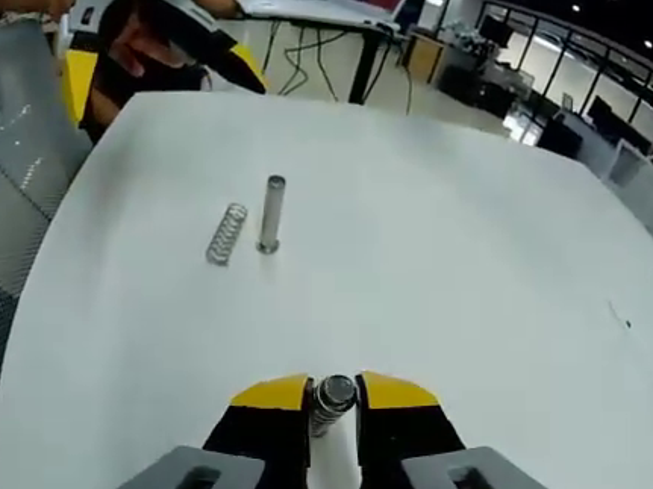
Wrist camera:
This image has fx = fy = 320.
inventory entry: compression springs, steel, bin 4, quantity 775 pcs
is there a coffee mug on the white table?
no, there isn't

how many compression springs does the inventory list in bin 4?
the inventory lists 775 pcs in bin 4.

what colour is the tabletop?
white

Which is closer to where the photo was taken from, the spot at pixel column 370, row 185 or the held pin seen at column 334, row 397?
The held pin seen at column 334, row 397

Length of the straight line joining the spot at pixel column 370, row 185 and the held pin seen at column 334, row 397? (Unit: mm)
249mm

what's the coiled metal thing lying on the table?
a spring

